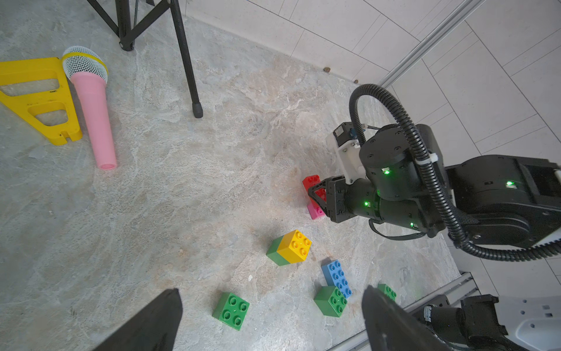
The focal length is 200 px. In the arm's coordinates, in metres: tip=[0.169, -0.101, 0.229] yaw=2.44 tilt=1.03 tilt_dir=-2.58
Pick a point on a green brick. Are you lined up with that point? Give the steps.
Green brick: pixel (232, 307)
Spot straight below the gripper: (198, 296)
Gap right in the image ≈ 0.039 m
Gap up in the image ≈ -0.012 m
Image right, in the arm's axes = (cos(yaw), sin(yaw)) = (cos(2.44), sin(2.44)) = (-0.764, 0.645)
Image up, in the arm's axes = (-sin(yaw), cos(yaw)) = (-0.645, -0.764)
Move = gap right × image right + gap up × image up = 0.039 × (-0.764, 0.645) + (-0.012) × (-0.645, -0.764) = (-0.022, 0.034) m
Goal = tip + move = (0.169, -0.101) + (-0.022, 0.034) = (0.147, -0.067) m
Length of the move = √((-0.022)² + 0.034²) = 0.040 m
Lined up (within 0.02 m)? 0.040 ≥ 0.02, so no
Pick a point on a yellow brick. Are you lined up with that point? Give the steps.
Yellow brick: pixel (294, 244)
Spot straight below the gripper: (198, 296)
Gap right in the image ≈ 0.111 m
Gap up in the image ≈ 0.061 m
Image right, in the arm's axes = (cos(yaw), sin(yaw)) = (cos(2.44), sin(2.44)) = (-0.764, 0.645)
Image up, in the arm's axes = (-sin(yaw), cos(yaw)) = (-0.645, -0.764)
Move = gap right × image right + gap up × image up = 0.111 × (-0.764, 0.645) + 0.061 × (-0.645, -0.764) = (-0.124, 0.025) m
Goal = tip + move = (0.169, -0.101) + (-0.124, 0.025) = (0.045, -0.076) m
Length of the move = √((-0.124)² + 0.025²) = 0.126 m
Lined up (within 0.02 m)? 0.126 ≥ 0.02, so no
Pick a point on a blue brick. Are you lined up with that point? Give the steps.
Blue brick: pixel (334, 273)
Spot straight below the gripper: (198, 296)
Gap right in the image ≈ 0.229 m
Gap up in the image ≈ 0.034 m
Image right, in the arm's axes = (cos(yaw), sin(yaw)) = (cos(2.44), sin(2.44)) = (-0.764, 0.645)
Image up, in the arm's axes = (-sin(yaw), cos(yaw)) = (-0.645, -0.764)
Move = gap right × image right + gap up × image up = 0.229 × (-0.764, 0.645) + 0.034 × (-0.645, -0.764) = (-0.197, 0.122) m
Goal = tip + move = (0.169, -0.101) + (-0.197, 0.122) = (-0.028, 0.021) m
Length of the move = √((-0.197)² + 0.122²) = 0.232 m
Lined up (within 0.02 m)? 0.232 ≥ 0.02, so no
